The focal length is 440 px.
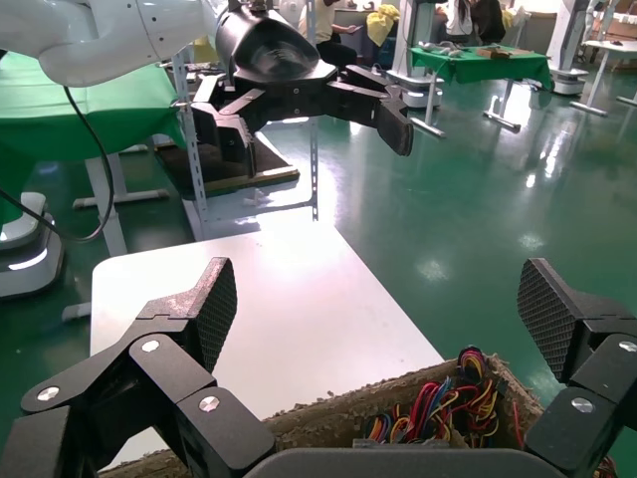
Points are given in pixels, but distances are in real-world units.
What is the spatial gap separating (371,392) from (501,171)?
2870 mm

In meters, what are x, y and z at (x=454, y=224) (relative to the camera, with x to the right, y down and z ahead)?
(0.755, -0.079, 2.361)

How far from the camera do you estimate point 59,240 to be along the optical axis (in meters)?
2.024

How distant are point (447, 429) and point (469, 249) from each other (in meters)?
1.905

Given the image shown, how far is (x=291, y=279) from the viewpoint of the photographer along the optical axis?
953 millimetres

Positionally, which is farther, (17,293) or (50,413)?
(17,293)

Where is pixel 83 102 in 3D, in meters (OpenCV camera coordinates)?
(-0.707, -0.413, 1.358)

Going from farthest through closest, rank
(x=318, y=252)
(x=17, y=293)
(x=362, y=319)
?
(x=17, y=293) > (x=318, y=252) > (x=362, y=319)

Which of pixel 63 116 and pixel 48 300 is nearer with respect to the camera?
pixel 63 116

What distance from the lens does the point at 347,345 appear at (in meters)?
0.786

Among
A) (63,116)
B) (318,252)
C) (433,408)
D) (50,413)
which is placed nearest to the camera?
(50,413)

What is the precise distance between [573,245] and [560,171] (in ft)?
3.152

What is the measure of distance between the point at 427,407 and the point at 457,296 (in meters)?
1.587

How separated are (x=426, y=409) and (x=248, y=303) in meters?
0.577

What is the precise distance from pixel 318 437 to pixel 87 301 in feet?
5.722

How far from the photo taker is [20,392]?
1.467 m

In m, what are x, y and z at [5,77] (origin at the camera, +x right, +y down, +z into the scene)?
(-1.100, -0.570, 1.606)

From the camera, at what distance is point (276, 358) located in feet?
2.528

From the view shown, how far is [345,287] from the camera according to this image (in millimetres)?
922

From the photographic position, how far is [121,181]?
2.578 meters

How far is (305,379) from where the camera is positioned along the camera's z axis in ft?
2.379

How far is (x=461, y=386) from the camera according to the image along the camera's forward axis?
383 millimetres
